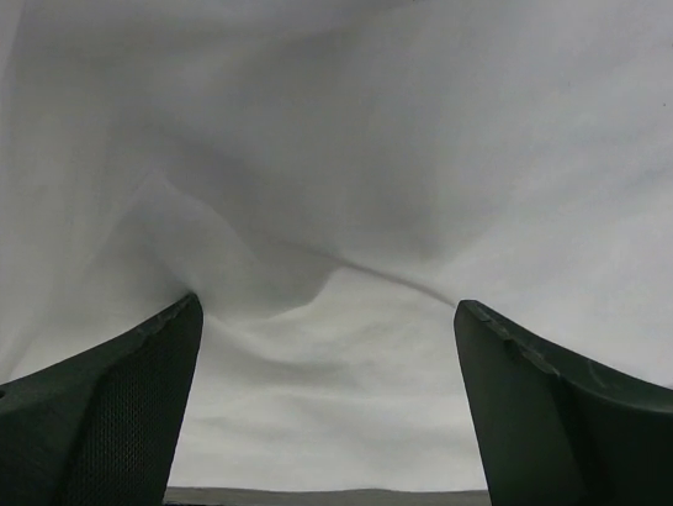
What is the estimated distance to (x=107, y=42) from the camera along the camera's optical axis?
3.99 inches

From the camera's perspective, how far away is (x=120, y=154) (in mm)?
117

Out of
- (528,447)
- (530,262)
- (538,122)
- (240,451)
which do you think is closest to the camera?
(528,447)

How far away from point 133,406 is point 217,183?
0.059 meters

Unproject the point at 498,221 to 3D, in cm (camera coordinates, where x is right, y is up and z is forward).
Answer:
(5.4, 1.1, 16.1)

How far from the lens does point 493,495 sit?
11.6 cm

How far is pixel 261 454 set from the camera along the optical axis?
21.6cm

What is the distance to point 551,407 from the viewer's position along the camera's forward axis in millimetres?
85

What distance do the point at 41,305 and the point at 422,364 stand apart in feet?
0.458

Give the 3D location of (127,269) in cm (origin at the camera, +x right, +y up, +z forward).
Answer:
(-5.9, -0.5, 13.8)

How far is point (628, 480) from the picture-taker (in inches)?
2.50

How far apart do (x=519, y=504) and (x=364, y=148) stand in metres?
0.092

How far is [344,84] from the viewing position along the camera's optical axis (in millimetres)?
119

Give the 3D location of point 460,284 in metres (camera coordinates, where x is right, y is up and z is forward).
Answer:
(0.045, -0.011, 0.176)

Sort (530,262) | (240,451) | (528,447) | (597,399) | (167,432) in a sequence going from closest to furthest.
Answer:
(597,399) → (528,447) → (167,432) → (530,262) → (240,451)

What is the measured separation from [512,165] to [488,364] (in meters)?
0.064

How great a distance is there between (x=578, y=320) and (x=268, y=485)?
16.4cm

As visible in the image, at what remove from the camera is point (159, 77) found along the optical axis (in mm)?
108

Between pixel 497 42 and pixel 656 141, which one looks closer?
pixel 497 42

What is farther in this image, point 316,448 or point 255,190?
point 316,448

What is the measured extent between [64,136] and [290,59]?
0.181 ft

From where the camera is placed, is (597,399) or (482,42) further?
(482,42)

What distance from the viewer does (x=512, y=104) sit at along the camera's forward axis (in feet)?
0.439
